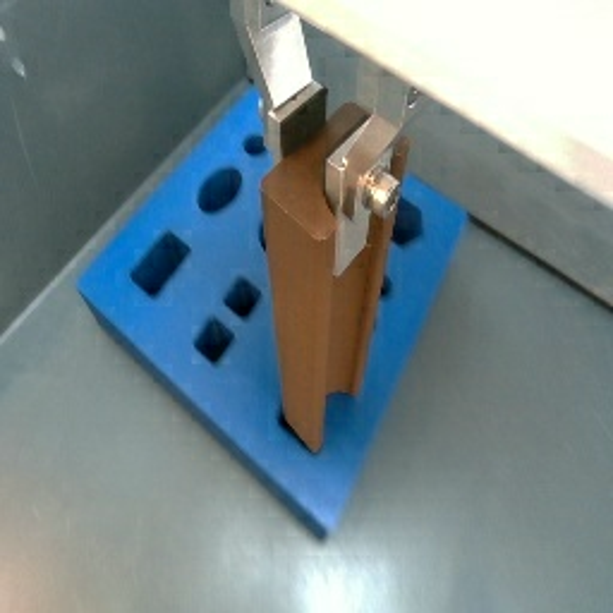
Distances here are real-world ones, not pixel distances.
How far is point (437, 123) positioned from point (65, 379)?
1.247ft

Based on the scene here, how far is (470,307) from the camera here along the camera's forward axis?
1.124 feet

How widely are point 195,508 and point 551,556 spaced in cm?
25.5

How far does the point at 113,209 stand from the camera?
1.210 feet

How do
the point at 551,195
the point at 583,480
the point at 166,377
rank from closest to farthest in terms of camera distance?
the point at 166,377, the point at 583,480, the point at 551,195

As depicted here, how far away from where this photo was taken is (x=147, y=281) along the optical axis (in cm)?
30.4

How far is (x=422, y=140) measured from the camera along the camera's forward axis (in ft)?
1.254

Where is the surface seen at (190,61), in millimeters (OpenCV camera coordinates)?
(-115, -193, 389)

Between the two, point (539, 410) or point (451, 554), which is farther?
point (539, 410)

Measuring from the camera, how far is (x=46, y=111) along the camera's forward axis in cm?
29.3

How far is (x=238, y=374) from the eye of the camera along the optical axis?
0.838 ft

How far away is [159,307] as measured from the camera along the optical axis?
27.3cm

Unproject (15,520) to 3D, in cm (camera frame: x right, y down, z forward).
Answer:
(-19.8, 11.2, 25.8)

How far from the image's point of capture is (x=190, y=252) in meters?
0.300

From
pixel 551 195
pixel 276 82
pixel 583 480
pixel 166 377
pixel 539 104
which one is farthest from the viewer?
pixel 551 195

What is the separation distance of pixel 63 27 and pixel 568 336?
1.527ft

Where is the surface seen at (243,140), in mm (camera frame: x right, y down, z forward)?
(-53, -116, 346)

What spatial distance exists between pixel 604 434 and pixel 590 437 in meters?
0.013

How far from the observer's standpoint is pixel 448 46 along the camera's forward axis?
6.9 centimetres

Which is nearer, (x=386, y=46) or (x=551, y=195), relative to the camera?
(x=386, y=46)

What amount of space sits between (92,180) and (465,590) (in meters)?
0.394

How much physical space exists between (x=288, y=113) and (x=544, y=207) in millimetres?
325

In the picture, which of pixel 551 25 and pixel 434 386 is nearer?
pixel 551 25
